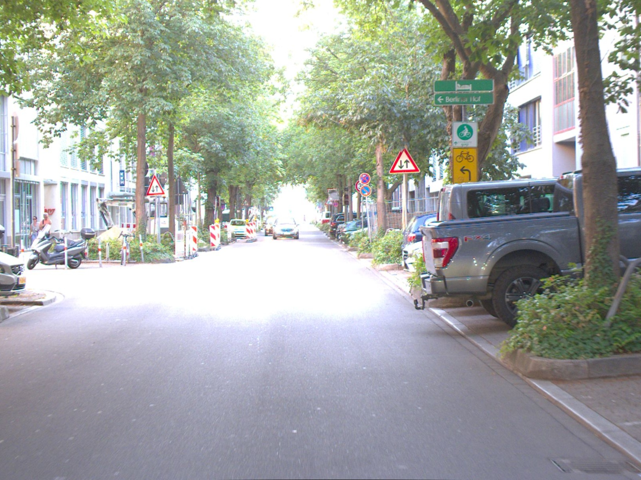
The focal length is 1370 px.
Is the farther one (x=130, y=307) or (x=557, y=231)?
(x=130, y=307)

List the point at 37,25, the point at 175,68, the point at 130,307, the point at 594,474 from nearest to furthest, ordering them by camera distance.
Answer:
the point at 594,474
the point at 130,307
the point at 37,25
the point at 175,68

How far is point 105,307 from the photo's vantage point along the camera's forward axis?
22844 mm

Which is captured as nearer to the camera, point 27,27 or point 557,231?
point 557,231

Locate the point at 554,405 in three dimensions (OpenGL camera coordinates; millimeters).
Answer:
(1913, -1349, -11232)

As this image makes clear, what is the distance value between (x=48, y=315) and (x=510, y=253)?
7.65 metres

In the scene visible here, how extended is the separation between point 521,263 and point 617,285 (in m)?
4.46

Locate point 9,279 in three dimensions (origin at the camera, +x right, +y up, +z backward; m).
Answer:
(-5.04, -0.64, -22.31)

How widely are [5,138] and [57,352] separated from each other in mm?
38390

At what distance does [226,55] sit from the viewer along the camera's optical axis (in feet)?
149

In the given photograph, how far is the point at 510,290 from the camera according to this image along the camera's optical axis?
17.5 metres

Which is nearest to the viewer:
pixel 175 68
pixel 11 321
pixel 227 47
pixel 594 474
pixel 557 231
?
pixel 594 474

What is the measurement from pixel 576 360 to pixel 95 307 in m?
12.0

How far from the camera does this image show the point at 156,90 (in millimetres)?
48448

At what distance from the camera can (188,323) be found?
19035 millimetres

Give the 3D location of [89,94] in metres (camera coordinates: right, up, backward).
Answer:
(-7.63, 4.78, -45.40)

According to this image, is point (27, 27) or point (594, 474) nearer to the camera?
point (594, 474)

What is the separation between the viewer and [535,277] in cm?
1742

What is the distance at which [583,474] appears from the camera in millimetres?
8291

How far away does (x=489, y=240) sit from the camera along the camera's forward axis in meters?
17.5

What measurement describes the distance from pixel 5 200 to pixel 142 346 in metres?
38.2

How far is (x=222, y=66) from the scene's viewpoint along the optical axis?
1782 inches

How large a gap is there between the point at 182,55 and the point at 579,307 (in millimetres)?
33071
